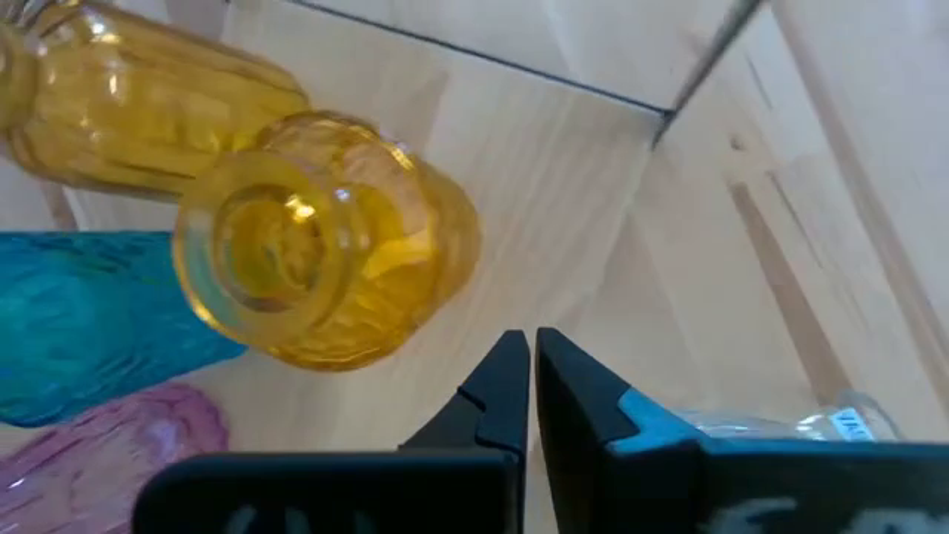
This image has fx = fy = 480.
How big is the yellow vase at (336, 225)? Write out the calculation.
Physical size ≈ 6.7 cm
Edges: (224, 332), (411, 155)
Size in pixels = √((411 - 224)² + (332 - 155)²) = 257 px
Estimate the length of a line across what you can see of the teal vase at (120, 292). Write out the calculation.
Physical size ≈ 5.8 cm
Edges: (120, 232), (122, 395)
Size in pixels = √((122 - 120)² + (395 - 232)²) = 163 px
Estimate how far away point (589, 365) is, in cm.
8.4
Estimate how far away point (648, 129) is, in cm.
18.2
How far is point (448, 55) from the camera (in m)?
0.20
